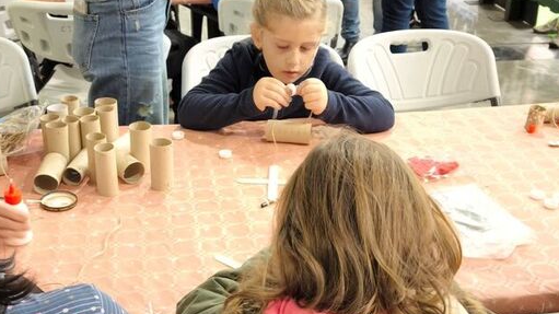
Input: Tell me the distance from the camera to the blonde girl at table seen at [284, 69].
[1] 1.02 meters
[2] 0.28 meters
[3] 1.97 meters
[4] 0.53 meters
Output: [3]
